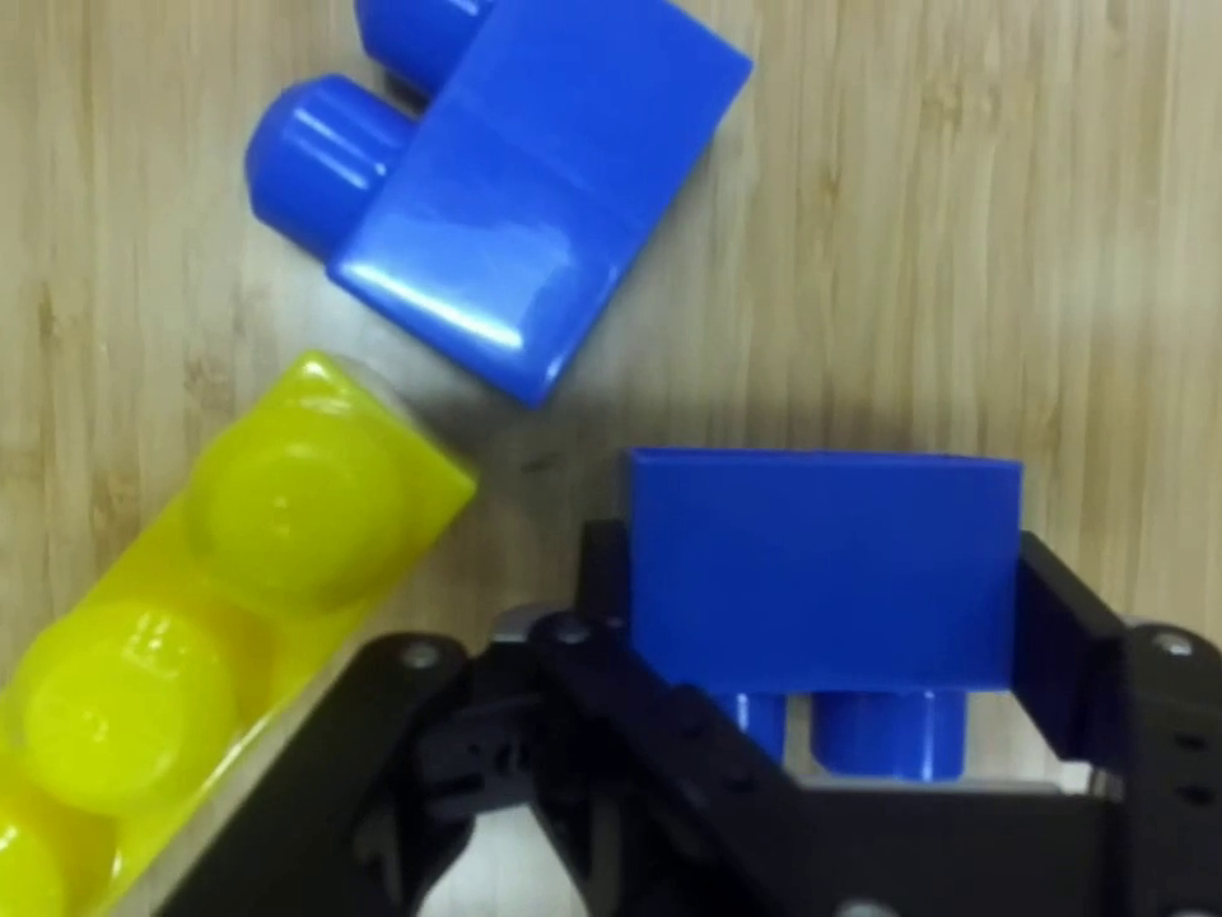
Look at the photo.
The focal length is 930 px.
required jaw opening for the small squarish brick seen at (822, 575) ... 6 cm
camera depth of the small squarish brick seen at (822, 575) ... 14 cm
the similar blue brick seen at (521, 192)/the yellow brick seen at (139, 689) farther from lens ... the similar blue brick
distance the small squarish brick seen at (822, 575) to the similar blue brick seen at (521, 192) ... 7 cm
